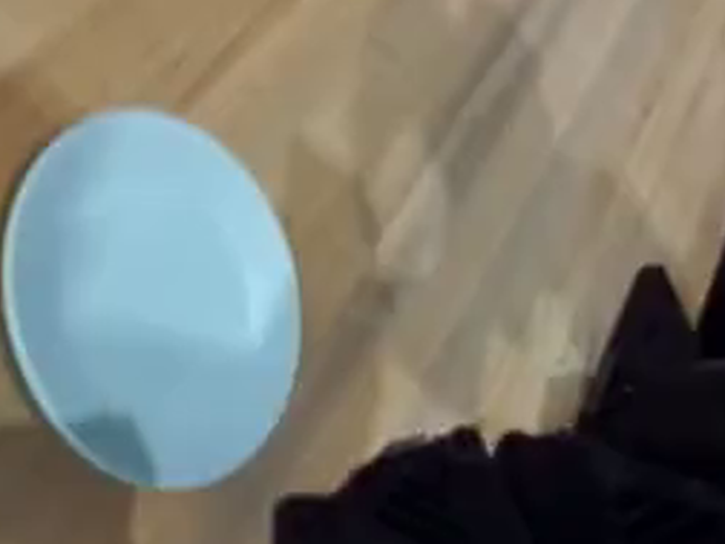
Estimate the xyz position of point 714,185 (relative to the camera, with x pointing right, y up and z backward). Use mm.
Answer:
(221, 53, -703)

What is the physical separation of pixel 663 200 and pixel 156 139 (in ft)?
1.299

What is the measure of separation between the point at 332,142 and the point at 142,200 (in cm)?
10.6

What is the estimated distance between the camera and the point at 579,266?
1.785ft

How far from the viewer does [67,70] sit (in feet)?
1.007

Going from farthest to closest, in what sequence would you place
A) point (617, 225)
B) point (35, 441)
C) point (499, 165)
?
point (617, 225)
point (499, 165)
point (35, 441)

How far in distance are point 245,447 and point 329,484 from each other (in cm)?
5.1

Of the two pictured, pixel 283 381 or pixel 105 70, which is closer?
pixel 105 70

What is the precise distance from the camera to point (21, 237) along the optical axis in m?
0.275

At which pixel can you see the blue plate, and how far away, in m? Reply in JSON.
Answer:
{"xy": [151, 297], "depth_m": 0.310}

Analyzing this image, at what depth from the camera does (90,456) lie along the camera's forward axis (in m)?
0.279

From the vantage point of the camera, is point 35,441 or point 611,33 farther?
point 611,33

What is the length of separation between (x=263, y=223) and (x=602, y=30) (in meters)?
0.326

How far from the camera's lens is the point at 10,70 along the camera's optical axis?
11.46 inches

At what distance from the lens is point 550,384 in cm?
50.2

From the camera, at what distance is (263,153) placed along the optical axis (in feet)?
1.210

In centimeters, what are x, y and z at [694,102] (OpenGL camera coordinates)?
(20.5, 10.4, -69.7)

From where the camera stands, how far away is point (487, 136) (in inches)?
19.36
